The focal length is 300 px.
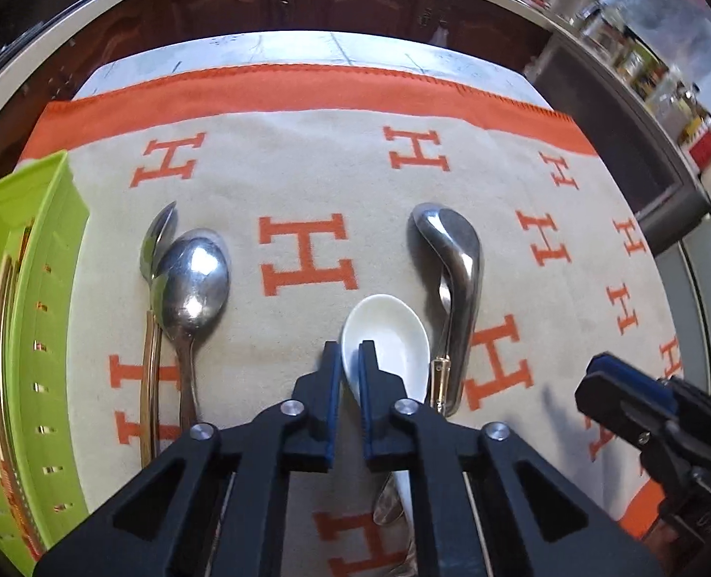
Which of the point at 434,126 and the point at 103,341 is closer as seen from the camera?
the point at 103,341

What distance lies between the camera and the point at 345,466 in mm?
116

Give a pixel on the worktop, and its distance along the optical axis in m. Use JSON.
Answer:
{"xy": [309, 45], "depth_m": 0.249}

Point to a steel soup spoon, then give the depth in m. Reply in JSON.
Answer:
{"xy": [459, 264], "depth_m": 0.137}

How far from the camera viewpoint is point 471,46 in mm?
597

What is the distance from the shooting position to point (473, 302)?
0.443 ft

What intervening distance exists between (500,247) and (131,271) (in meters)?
0.221

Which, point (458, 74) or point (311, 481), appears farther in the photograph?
point (458, 74)

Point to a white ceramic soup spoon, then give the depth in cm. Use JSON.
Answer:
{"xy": [396, 337], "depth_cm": 13.8}

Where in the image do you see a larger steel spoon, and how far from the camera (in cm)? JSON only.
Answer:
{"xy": [194, 279], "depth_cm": 12.4}

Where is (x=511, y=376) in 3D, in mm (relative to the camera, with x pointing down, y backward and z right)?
(50, -145, 87)

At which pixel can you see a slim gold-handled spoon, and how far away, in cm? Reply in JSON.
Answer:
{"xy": [157, 235], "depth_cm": 12.9}

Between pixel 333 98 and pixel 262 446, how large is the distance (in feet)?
0.772

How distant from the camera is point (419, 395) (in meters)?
0.124

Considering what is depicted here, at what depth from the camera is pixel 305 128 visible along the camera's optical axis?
0.183m

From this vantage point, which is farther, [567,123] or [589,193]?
[567,123]

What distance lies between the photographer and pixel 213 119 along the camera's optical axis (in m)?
0.173

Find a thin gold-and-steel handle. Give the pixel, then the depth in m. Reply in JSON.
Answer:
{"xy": [439, 366], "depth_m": 0.129}

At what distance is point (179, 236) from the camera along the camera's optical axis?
0.138 meters

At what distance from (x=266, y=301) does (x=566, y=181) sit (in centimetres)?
29.6

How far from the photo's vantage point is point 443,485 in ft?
0.172

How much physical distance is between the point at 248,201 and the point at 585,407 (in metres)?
0.196

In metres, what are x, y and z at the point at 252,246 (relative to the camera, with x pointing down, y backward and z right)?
(-0.021, -0.145, -0.053)
